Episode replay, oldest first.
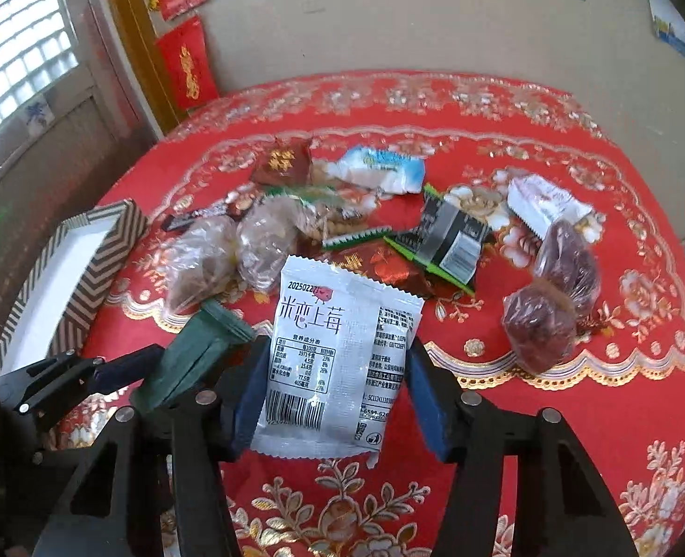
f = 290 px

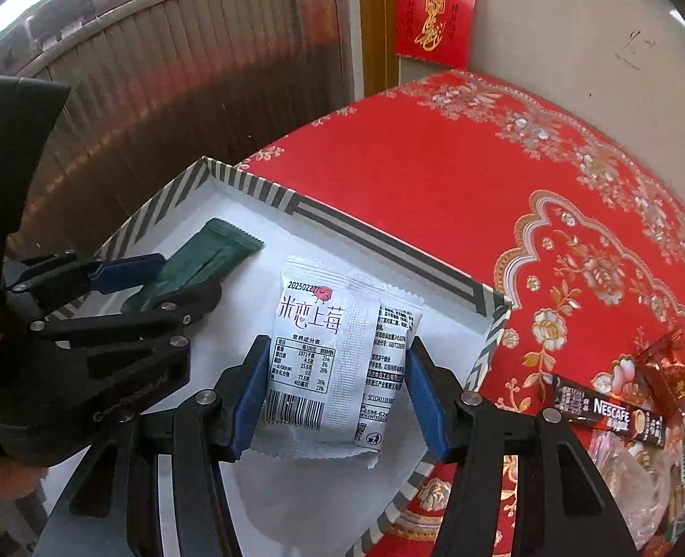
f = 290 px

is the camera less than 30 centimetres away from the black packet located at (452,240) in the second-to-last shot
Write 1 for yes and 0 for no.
1

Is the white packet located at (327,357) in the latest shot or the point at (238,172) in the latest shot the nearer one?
The white packet located at (327,357) in the latest shot

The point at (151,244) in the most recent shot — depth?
About 17.8 centimetres

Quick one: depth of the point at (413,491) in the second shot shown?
About 7.4 centimetres

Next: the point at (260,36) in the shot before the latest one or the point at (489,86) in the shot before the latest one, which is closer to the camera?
The point at (489,86) in the shot before the latest one

